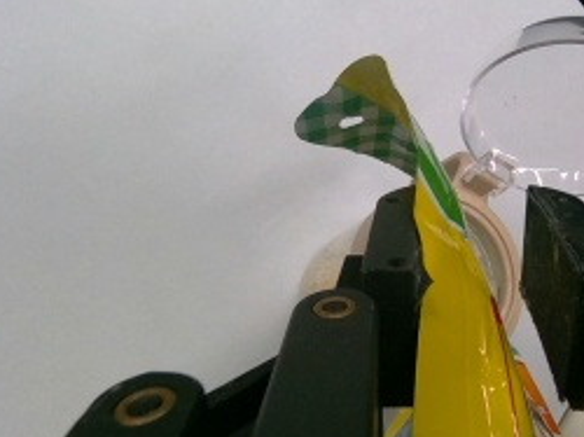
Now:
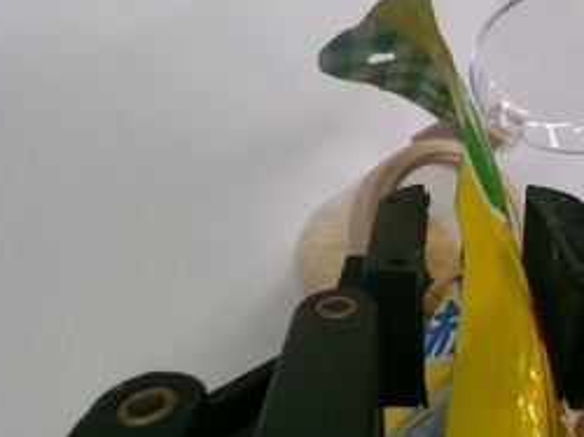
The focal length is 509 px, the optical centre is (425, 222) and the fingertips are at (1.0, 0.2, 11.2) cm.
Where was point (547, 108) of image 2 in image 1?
[536, 154]
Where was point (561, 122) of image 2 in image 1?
[548, 167]
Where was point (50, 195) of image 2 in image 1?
[67, 237]
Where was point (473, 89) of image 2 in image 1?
[464, 139]
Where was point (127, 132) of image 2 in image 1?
[141, 177]
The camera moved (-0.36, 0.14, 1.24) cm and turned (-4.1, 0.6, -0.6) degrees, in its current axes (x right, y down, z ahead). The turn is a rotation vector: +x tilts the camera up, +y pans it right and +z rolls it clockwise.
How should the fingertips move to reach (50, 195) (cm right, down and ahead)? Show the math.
Same point in image 1: (67, 237)
Lens distortion: small
With the camera's turn undone = (67, 237) rotated by (4.1, -0.6, 0.6) degrees = (59, 197)
Parallax in x = 59 − 50 = 9 px, too small to triangulate
Depth ≈ 21.7 cm
Right of the camera ≈ -16.2 cm
Down from the camera ≈ -1.2 cm
From the fingertips = (right, down, depth) − fingertips = (-16.2, -1.2, 21.7) − (1.0, 0.2, 11.2) = (-17.2, -1.4, 10.5) cm
Between the fingers? no
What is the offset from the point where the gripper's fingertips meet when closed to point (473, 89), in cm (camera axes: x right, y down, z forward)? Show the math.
Same point in image 1: (464, 139)
Lens distortion: small, but the shift is too small to rely on once the turn is undone
Depth ≈ 19.2 cm
Right of the camera = (x − centre x) × depth / focal length = (473 − 425) × 19.2 / 509 = 1.8 cm
Down from the camera = (y − centre y) × depth / focal length = (89 − 222) × 19.2 / 509 = -5.0 cm
From the fingertips = (right, down, depth) − fingertips = (1.8, -5.0, 19.2) − (1.0, 0.2, 11.2) = (0.8, -5.2, 8.0) cm
Between the fingers? no
